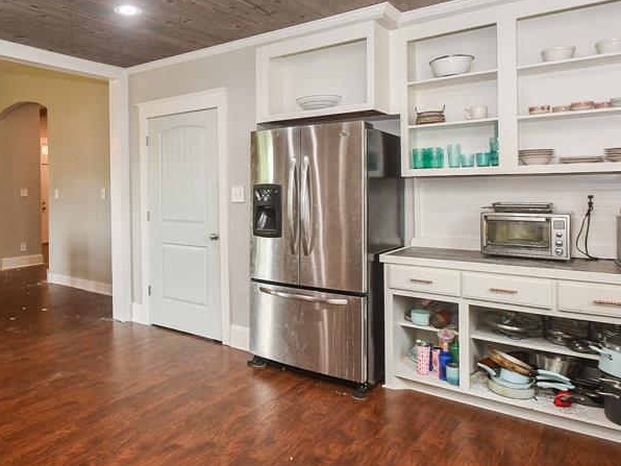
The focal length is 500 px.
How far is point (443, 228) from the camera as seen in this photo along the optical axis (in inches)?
141

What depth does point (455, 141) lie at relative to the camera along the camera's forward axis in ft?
11.5

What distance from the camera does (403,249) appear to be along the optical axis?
138 inches

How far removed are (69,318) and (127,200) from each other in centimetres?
130

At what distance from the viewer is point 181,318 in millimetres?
4372

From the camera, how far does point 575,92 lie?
3.14 m

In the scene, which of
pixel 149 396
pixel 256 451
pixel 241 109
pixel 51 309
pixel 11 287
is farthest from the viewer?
pixel 11 287

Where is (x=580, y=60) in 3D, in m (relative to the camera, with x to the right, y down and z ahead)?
(1.44, -0.95, 2.91)

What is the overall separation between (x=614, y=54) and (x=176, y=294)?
11.5 feet

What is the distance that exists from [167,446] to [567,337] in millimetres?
2234

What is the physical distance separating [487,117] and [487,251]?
0.82m

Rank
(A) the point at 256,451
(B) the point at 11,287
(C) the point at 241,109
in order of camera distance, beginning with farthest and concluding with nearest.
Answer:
(B) the point at 11,287
(C) the point at 241,109
(A) the point at 256,451

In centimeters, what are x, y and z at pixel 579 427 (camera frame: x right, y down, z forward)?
(134, 97, 291)

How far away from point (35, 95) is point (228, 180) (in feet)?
13.5

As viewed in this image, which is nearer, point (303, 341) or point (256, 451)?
point (256, 451)

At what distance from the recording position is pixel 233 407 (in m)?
2.97

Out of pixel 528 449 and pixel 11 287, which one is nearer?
pixel 528 449

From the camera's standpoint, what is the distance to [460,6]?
3.19 meters

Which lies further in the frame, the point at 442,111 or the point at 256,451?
the point at 442,111

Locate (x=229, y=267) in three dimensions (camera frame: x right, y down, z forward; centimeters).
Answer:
(-67, 27, 405)

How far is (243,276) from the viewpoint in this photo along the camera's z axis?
13.1 ft

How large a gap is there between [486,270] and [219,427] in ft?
5.55

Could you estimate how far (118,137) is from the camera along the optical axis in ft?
14.8
